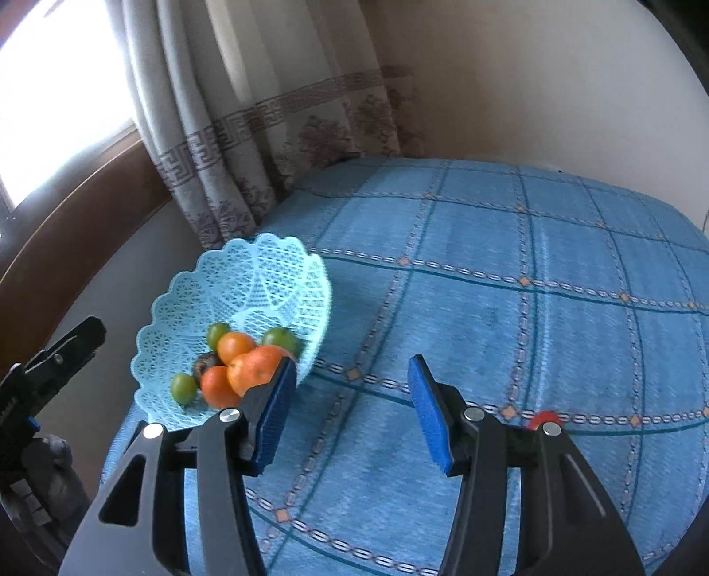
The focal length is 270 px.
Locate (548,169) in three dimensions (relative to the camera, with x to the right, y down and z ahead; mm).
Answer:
(768, -485, 782)

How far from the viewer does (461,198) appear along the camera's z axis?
33.0cm

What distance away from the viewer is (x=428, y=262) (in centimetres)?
26.9

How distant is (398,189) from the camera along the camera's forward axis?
378 millimetres

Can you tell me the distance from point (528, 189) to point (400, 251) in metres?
0.24

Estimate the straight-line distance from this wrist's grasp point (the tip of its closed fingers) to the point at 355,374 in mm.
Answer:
87

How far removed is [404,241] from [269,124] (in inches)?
11.74

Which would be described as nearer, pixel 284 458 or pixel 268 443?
pixel 268 443

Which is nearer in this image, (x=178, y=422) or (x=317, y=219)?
(x=178, y=422)

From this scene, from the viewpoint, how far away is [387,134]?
66.5 cm

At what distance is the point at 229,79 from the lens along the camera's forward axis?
26.4 centimetres

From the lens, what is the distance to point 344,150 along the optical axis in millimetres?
553

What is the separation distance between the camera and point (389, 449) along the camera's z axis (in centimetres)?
16.6

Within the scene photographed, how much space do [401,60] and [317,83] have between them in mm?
565

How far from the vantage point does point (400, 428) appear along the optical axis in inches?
6.88

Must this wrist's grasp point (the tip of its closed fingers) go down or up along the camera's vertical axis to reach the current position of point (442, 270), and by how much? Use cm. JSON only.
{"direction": "up", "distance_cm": 5.8}

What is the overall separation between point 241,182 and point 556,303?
1.370ft

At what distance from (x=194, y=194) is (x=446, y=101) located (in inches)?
37.96

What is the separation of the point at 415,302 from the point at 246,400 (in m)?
0.19

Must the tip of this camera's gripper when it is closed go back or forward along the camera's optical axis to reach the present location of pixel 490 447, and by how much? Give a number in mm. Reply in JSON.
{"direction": "back", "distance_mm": 71}

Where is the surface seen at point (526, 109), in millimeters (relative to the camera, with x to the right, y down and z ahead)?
(630, -664, 666)

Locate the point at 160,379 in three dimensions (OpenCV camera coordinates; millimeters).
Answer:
(-190, 86, 211)

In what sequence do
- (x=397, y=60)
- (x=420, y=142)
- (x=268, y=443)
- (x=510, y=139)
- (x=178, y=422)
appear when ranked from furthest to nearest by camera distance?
(x=420, y=142) → (x=510, y=139) → (x=397, y=60) → (x=178, y=422) → (x=268, y=443)

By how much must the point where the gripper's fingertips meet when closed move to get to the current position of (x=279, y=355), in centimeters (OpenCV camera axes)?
(-4.8, 0.4, 3.9)

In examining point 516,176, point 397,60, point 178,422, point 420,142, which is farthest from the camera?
point 420,142

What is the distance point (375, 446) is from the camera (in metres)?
0.17

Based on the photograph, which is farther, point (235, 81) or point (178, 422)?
point (235, 81)
